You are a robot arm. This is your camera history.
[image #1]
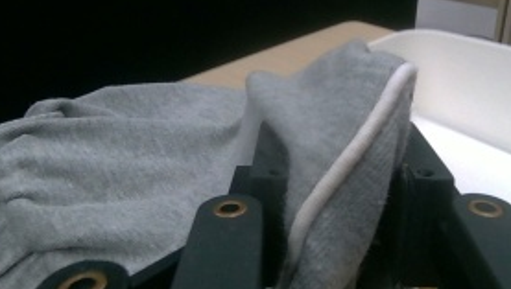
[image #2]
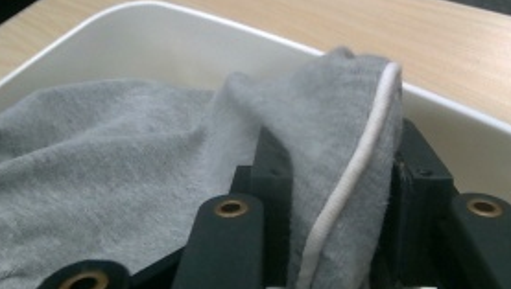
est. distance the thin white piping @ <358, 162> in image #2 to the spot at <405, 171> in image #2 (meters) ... 0.01
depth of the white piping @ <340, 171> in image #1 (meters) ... 0.08
